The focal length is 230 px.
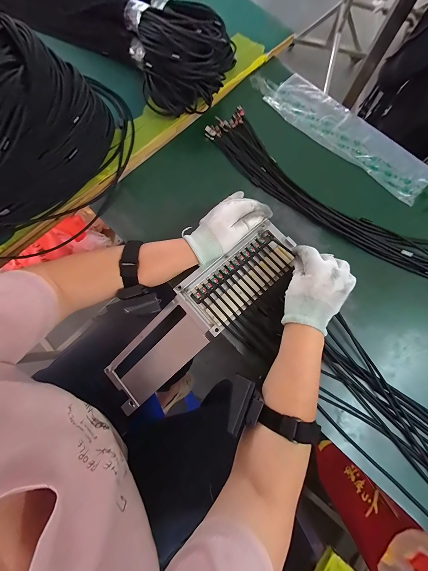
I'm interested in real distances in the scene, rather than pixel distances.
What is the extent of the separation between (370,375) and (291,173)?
40.5cm

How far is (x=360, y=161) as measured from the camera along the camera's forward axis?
0.440 meters

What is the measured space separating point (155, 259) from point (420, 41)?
0.728 meters

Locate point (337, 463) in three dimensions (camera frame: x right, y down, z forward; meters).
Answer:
(0.328, 0.474, 0.617)

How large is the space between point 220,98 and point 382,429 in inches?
25.45

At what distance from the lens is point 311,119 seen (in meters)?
0.460

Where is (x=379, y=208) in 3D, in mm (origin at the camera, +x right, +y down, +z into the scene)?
(319, -149, 448)

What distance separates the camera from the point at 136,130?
17.14 inches

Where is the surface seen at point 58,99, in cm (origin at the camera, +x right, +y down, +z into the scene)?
(-22.7, -27.1, 33.9)

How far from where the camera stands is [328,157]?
0.452 m

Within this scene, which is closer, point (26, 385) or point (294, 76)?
point (26, 385)

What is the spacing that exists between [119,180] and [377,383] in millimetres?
543

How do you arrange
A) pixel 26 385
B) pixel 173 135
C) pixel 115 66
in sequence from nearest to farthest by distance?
1. pixel 26 385
2. pixel 173 135
3. pixel 115 66

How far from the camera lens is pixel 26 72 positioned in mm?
308

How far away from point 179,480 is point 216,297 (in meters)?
0.323

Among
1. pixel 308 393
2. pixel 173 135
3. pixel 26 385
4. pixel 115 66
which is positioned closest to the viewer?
pixel 26 385

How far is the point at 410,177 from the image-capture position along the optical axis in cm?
43.2

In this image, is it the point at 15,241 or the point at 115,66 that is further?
the point at 115,66

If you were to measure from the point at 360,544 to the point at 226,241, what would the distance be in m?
0.652

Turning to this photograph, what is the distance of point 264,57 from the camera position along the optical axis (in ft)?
1.589

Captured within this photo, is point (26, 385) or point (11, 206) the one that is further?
point (11, 206)

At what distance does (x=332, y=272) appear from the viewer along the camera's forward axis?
0.992 ft

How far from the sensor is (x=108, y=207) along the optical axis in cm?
41.7
